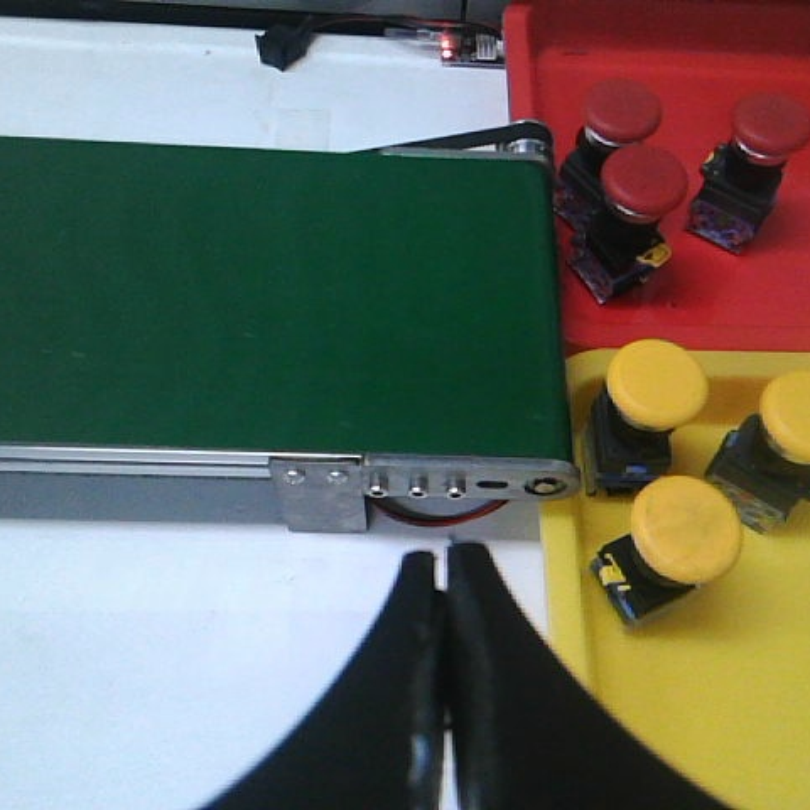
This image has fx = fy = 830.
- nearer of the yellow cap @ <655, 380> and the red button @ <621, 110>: The yellow cap
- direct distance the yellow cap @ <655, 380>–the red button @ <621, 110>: 14.5 cm
